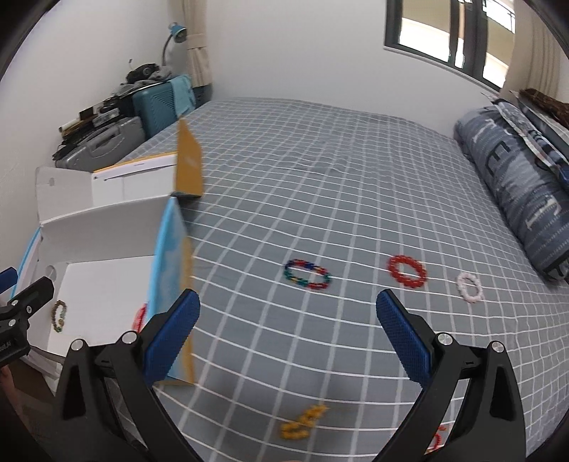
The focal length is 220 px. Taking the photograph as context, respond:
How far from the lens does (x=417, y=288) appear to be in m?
0.317

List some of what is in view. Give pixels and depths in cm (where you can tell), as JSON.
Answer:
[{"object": "red bracelet", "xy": [407, 270]}, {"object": "pale pink bracelet", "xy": [469, 287]}, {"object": "yellow bracelet", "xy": [302, 420]}, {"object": "open white cardboard box", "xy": [106, 220], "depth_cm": 26.3}, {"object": "brown bead bracelet", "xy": [60, 316]}, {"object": "multicoloured bracelet", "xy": [307, 274]}]

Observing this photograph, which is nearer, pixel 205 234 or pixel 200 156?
pixel 205 234

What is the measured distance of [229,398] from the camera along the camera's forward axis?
197 millimetres

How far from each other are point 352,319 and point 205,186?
45.3cm

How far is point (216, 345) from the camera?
0.810 feet

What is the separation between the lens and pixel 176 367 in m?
0.170

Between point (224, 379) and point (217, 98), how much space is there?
1.407 metres

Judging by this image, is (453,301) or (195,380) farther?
(453,301)

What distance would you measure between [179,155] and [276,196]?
0.834ft

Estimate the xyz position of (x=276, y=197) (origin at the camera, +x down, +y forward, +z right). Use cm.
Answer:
(-7.8, 49.3, -3.1)

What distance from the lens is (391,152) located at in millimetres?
734

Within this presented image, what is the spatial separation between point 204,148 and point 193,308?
0.739 m

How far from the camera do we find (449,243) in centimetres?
40.5

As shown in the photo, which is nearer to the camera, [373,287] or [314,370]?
[314,370]

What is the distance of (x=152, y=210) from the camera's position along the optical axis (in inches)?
10.99

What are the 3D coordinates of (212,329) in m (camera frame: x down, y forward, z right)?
(0.132, 0.262, -0.105)

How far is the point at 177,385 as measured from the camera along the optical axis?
0.650 ft
